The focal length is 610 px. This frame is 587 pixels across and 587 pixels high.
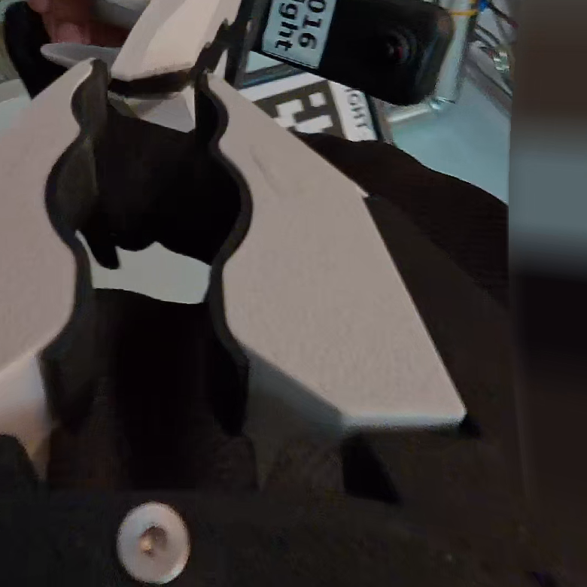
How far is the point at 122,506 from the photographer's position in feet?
0.188

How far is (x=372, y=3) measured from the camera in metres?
0.249

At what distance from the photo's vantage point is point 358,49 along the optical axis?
0.261 meters

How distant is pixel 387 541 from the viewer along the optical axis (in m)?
0.060

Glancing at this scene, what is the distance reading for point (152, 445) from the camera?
283 millimetres
